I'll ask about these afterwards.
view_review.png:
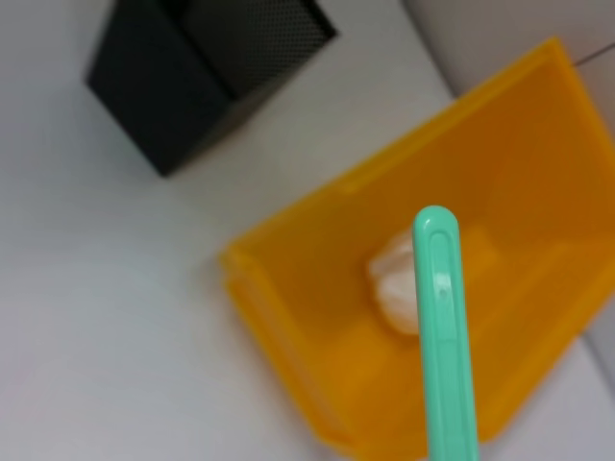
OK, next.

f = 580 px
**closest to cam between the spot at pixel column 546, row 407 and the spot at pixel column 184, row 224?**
spot at pixel column 184, row 224

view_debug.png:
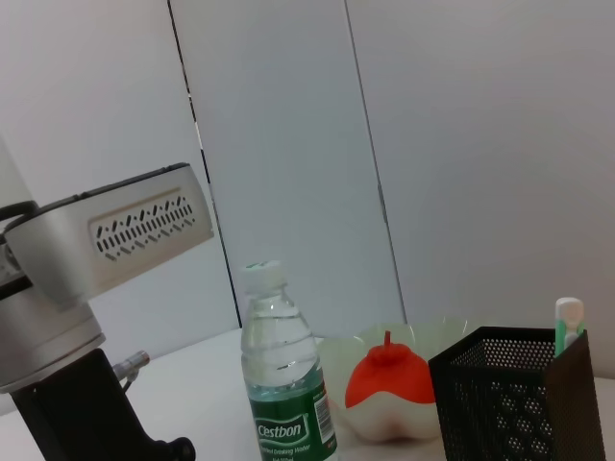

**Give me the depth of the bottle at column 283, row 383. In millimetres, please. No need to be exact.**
425

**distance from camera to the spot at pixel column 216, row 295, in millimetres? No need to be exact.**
1010

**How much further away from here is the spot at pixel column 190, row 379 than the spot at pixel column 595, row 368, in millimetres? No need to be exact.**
244

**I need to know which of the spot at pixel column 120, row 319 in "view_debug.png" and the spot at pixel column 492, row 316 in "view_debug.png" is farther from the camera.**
spot at pixel column 120, row 319 in "view_debug.png"

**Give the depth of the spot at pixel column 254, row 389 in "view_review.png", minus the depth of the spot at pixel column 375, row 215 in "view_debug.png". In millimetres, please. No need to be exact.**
-364

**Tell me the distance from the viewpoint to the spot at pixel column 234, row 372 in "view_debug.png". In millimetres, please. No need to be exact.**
781

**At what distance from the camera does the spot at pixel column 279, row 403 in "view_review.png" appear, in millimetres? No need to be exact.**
357

